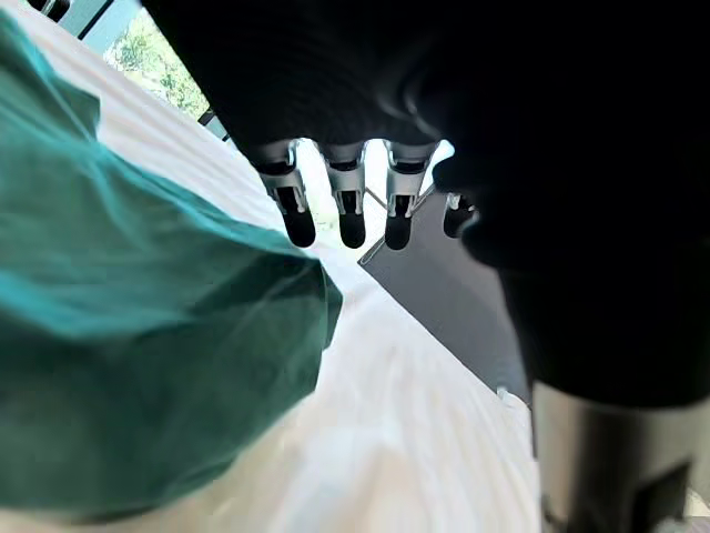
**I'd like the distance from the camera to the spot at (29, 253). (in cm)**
13.6

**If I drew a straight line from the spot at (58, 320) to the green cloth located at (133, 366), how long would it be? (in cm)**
2.9

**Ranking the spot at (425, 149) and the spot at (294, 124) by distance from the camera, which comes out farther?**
spot at (425, 149)

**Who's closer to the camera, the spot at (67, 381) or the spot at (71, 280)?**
spot at (67, 381)

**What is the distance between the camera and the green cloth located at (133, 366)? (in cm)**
12.3

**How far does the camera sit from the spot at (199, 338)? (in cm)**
15.5

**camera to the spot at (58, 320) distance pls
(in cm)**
11.6

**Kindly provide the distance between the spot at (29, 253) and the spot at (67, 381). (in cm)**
6.4

